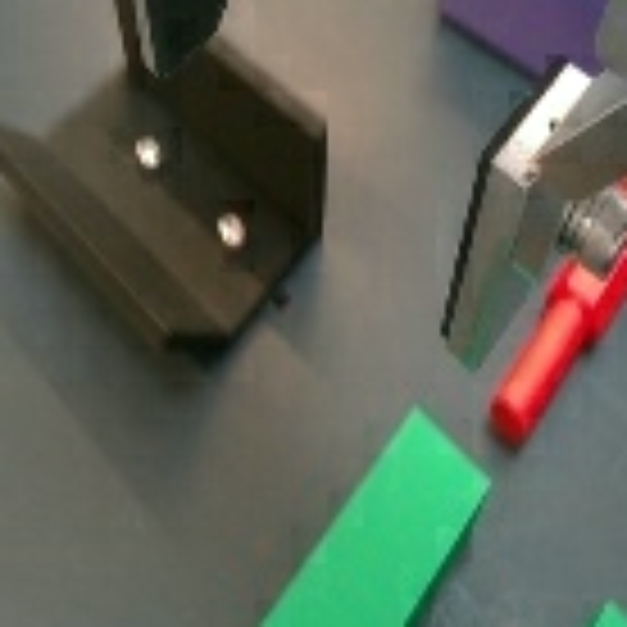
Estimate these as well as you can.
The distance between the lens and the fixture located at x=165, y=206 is 30 cm.
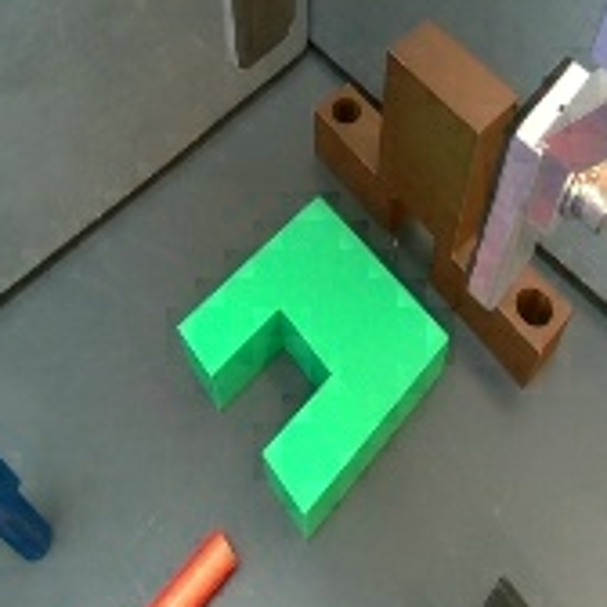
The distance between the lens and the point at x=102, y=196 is 36 cm.
